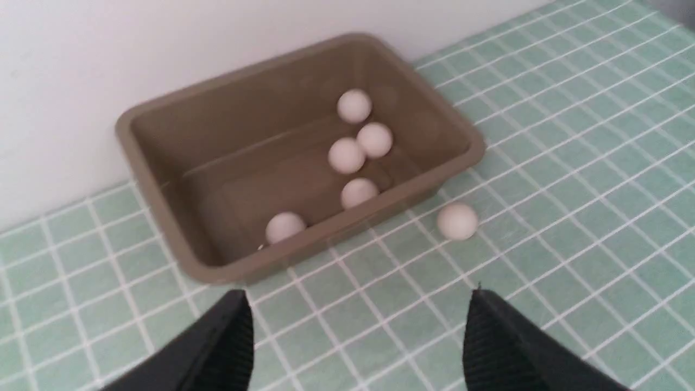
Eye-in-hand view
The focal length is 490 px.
To grab the plain ball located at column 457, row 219, should the gripper move toward the left or right side of the image?
Answer:
Right.
Which image half, left or right, should the arm drop a lid in so it is on the other side from the plain ball?
Answer:
Left.
